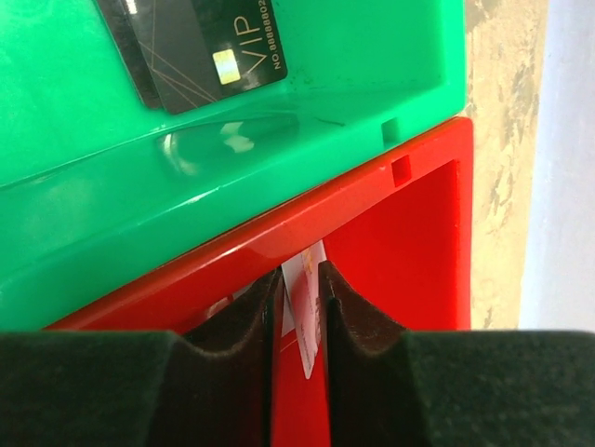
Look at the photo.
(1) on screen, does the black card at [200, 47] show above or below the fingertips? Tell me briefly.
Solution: In the camera image, the black card at [200, 47] is above the fingertips.
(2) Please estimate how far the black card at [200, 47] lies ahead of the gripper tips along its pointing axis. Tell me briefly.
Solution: Around 4.8 centimeters to go.
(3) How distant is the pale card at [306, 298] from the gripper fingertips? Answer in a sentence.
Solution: I'd put it at 1.4 centimeters.
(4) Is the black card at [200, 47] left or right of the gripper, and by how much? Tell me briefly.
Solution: 3.5 centimeters left, more or less.
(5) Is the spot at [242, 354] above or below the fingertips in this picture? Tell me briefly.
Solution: The spot at [242, 354] appears below the fingertips in the picture.
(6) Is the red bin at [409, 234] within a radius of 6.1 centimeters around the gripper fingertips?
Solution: Yes
